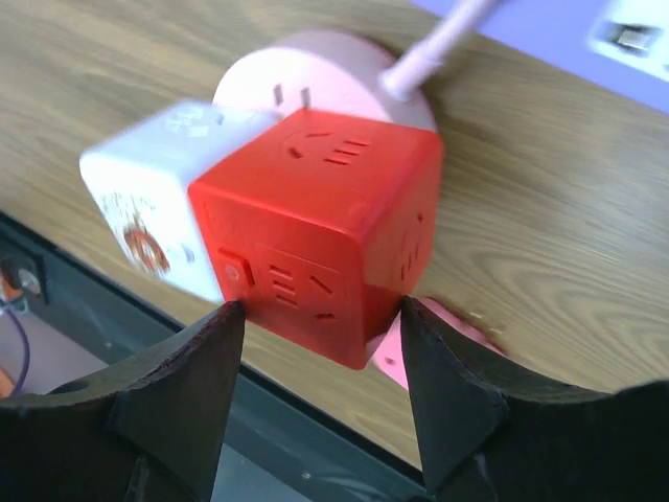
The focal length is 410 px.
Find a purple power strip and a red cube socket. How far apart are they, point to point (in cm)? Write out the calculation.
Purple power strip: at (551, 30), depth ≈ 11.6 cm
Red cube socket: at (317, 217), depth ≈ 10.3 cm
Difference across the image ≈ 8.5 cm
Depth difference = 11.6 − 10.3 = 1.3 cm
Straight-line distance = √(difference across the image² + depth difference²) = √(8.5² + 1.3²) = 8.6 cm
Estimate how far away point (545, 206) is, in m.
0.17
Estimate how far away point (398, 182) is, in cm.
11.5
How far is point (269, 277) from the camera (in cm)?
12.8
